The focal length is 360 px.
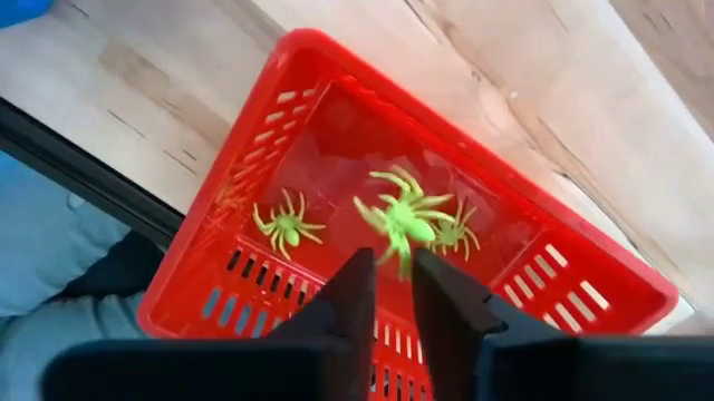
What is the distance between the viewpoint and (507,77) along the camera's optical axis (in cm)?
14.8

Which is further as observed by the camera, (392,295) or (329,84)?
(392,295)

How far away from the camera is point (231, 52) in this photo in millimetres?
141

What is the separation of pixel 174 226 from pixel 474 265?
5.80 inches

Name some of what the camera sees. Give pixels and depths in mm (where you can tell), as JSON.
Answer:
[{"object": "yellow-green spider", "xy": [403, 221]}, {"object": "red basket", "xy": [558, 251], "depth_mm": 165}]

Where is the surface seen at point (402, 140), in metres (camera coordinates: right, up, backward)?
(0.017, 0.025, -0.155)

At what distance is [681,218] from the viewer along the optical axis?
0.588 ft

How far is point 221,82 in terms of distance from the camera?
145mm

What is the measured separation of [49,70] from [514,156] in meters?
0.20

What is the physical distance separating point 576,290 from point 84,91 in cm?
21.9

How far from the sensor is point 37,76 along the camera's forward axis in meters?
0.14

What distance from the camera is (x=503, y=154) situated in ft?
0.53

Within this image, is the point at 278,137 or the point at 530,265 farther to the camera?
the point at 530,265

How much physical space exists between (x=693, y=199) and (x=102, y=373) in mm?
234

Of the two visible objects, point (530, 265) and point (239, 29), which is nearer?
point (239, 29)

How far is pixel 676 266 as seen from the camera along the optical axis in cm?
19.3

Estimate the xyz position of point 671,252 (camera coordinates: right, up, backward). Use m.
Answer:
(0.162, -0.027, -0.188)

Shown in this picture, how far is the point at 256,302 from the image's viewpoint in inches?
6.14
